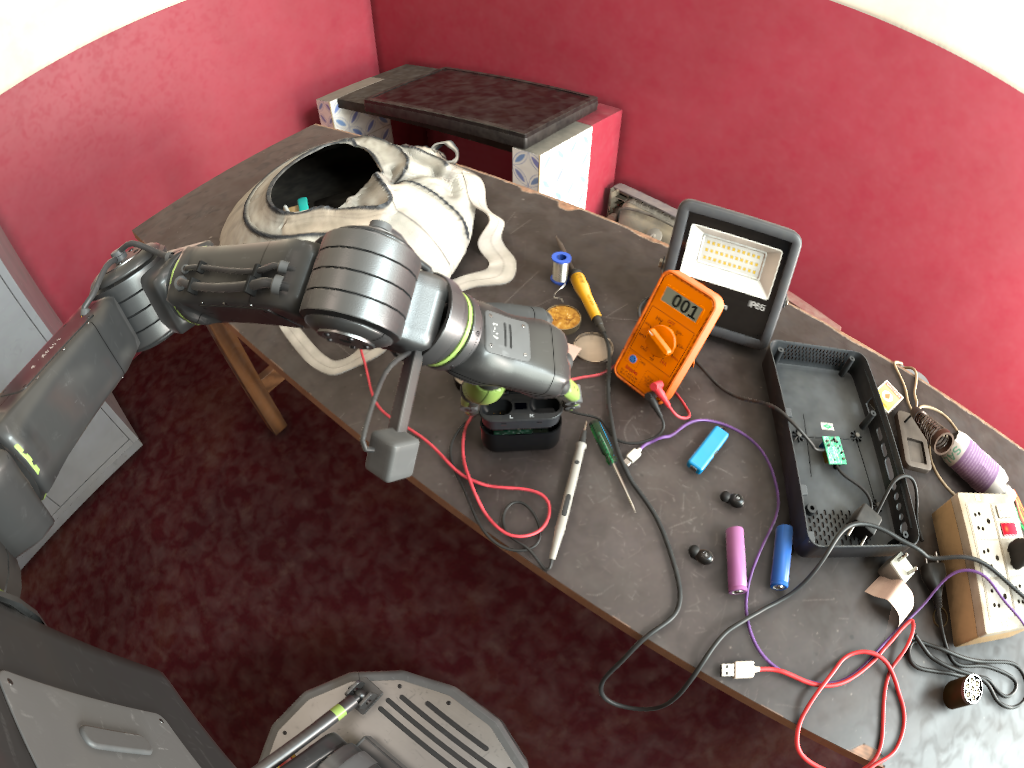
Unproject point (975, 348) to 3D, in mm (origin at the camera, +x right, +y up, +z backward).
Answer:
(1411, 108, -1105)

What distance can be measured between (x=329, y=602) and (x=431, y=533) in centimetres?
31.8

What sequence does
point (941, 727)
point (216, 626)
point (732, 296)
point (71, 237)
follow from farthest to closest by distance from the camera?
point (71, 237) > point (216, 626) > point (732, 296) > point (941, 727)

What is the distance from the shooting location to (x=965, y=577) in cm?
36.8

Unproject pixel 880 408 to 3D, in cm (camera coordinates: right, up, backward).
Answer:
(45.1, -3.0, -51.4)

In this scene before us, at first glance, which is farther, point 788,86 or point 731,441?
point 788,86

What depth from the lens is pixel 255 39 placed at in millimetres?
1406

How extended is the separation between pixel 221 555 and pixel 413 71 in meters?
1.839

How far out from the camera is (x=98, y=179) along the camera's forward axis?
1211 mm

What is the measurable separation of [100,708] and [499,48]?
76.16 inches

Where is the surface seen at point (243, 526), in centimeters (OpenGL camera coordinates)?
(-74.4, -39.5, -124.8)

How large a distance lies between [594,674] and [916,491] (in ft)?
2.756

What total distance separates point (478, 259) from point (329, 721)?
79.0 cm

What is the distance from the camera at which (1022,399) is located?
1.046 metres

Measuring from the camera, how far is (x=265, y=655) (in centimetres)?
103.1

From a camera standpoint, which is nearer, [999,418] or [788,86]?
[788,86]

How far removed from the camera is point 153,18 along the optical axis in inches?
41.58

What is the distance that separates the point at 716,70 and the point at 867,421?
113.5 cm

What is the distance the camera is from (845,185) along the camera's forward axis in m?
1.140

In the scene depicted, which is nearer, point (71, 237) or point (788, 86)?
point (788, 86)

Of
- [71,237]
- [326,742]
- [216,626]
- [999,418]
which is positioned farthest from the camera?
[71,237]

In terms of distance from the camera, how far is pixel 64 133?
3.364ft

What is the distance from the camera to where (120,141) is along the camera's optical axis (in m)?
1.212
